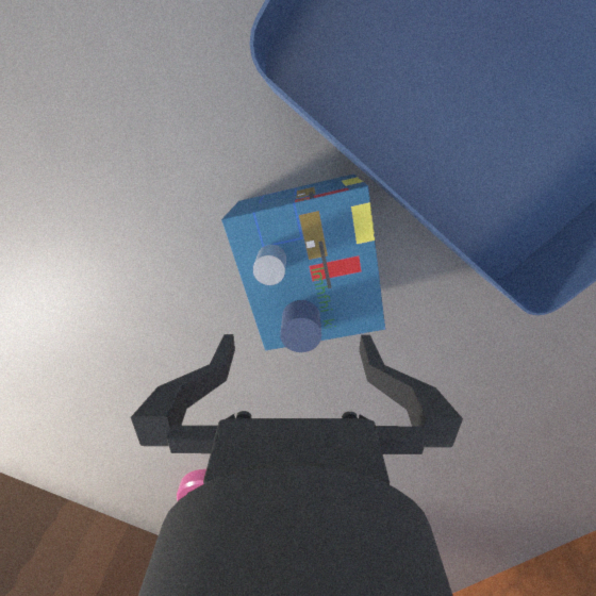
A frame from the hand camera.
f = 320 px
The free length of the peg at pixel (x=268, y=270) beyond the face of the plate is 0.9 inches.
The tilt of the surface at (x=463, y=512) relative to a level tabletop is 0 deg.
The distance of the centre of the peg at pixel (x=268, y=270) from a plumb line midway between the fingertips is 0.9 inches.
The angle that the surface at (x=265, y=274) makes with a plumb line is 90 deg.
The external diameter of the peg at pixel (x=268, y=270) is 0.9 inches.
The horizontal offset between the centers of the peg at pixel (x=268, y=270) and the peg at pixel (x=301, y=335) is 2.2 inches.
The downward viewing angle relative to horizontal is 63 deg.
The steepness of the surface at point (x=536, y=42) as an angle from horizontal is 0 deg.
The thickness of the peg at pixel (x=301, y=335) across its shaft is 1.2 inches.
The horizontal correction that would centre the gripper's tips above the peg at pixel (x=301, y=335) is 1.6 inches.
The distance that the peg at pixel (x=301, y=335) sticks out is 1.1 inches.
